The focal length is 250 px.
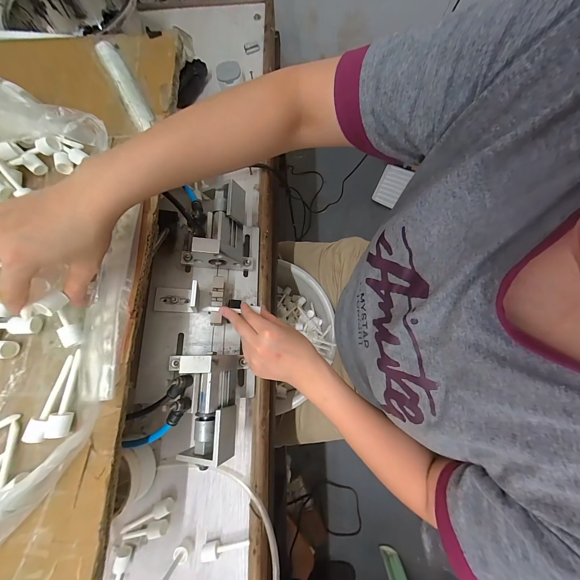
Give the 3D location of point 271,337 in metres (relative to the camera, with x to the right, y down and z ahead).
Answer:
(-0.021, 0.056, 0.290)

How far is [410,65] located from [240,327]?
0.289 m

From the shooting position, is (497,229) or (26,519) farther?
(26,519)

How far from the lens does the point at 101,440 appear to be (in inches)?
9.93

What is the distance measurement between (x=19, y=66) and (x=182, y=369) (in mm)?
509

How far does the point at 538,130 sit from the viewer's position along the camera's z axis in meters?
0.145

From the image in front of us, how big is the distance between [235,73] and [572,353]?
68.7 cm

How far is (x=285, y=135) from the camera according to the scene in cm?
25.2

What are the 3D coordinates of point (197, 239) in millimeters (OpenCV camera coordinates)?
(-127, -69, 341)

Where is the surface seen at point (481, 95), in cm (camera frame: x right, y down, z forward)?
(12.0, -12.2, 15.7)

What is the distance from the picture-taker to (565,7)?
128 millimetres

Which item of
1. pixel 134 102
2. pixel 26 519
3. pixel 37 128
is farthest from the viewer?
pixel 134 102

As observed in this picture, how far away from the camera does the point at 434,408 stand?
21.4 centimetres

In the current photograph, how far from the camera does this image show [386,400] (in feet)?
0.855

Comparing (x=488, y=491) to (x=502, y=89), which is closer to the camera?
(x=502, y=89)

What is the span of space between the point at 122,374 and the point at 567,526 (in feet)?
1.163

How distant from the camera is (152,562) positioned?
0.350m

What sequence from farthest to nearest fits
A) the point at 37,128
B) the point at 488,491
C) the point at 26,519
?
the point at 37,128 → the point at 26,519 → the point at 488,491

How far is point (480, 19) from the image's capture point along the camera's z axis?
153mm

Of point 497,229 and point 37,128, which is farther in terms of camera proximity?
point 37,128

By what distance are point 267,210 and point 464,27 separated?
34.5cm

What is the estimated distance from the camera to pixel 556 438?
143 mm

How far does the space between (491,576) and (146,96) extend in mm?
610
